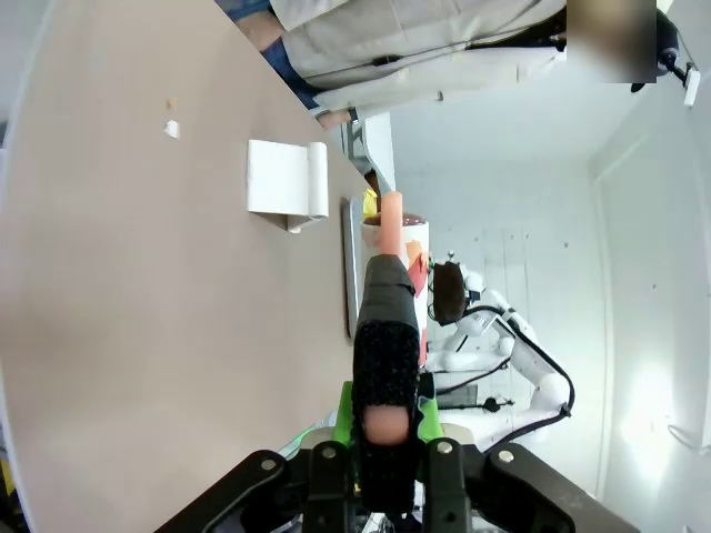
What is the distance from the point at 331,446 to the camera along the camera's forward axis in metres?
0.106

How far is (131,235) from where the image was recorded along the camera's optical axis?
30.9 cm

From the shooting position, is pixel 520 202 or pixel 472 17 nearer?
pixel 472 17

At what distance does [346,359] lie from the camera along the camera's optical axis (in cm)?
88.9

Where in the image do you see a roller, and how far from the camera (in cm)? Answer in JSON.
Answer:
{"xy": [386, 355], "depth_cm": 11.2}

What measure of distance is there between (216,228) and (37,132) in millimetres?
244

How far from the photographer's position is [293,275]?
0.645 meters

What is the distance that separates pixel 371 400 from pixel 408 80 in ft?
2.646

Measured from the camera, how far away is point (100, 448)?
24.6cm

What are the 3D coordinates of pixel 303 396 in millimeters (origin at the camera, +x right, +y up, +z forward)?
(-86, -206, 643)

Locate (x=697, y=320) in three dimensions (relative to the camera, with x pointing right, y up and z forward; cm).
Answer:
(220.6, -31.0, 191.7)

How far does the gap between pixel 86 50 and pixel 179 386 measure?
318 millimetres

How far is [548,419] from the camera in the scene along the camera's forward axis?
0.980m

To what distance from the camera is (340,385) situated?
83.1cm

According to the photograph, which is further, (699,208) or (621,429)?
(621,429)

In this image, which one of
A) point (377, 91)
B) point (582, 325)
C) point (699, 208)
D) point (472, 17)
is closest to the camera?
point (472, 17)

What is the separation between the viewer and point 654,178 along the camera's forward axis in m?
2.401

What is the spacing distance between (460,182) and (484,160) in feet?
1.157
